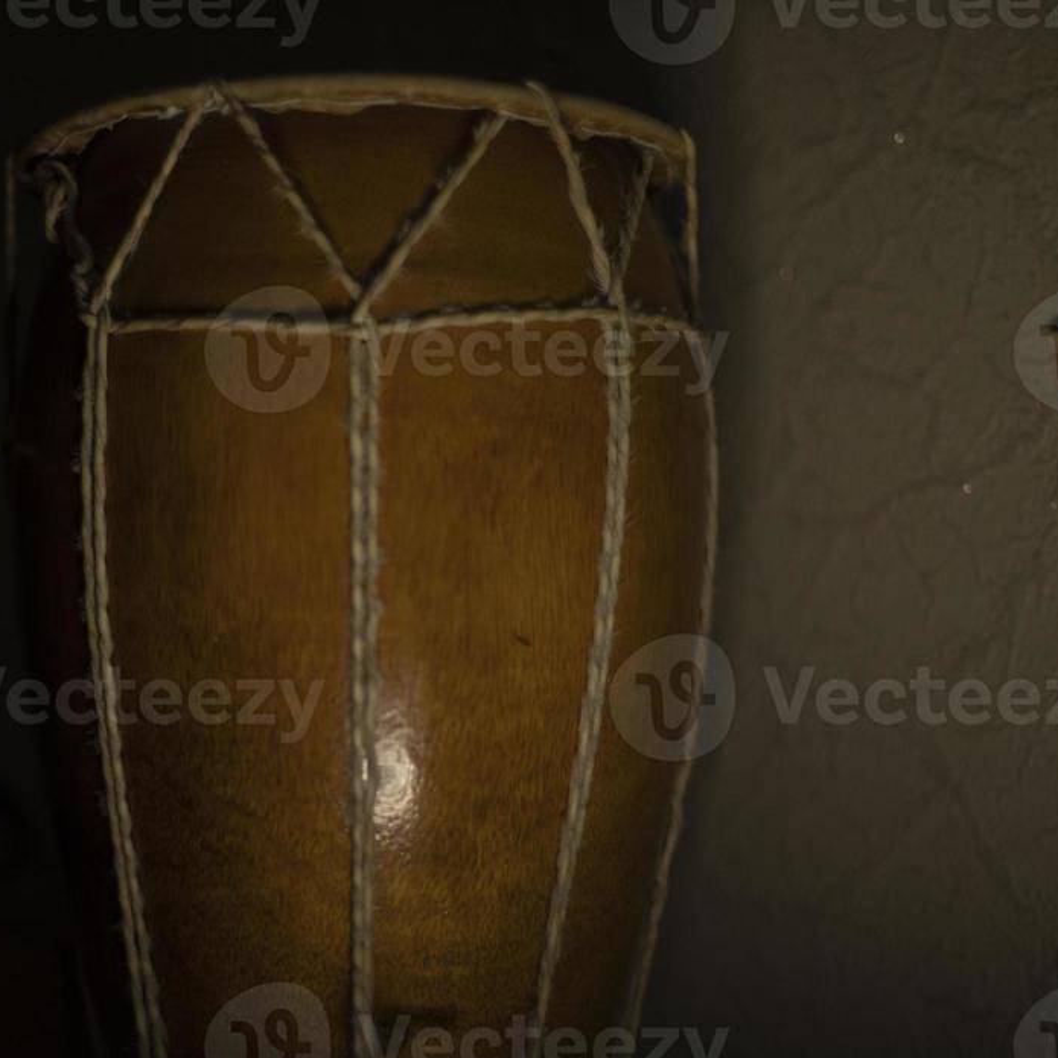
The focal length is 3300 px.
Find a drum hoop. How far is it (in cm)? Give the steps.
Location: (372, 96)
Endpoints: (40, 133), (681, 133)
Size in the image = 681 - 40 = 641 px
Actual size ≈ 24.7 cm
Distance = focal length * actual size / size in the image = 3300 * 24.7 / 641 = 127.2 cm
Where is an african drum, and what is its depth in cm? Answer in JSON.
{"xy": [372, 624], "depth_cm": 123.7}
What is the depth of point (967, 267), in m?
1.33
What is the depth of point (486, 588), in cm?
124.3
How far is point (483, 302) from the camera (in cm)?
125.6
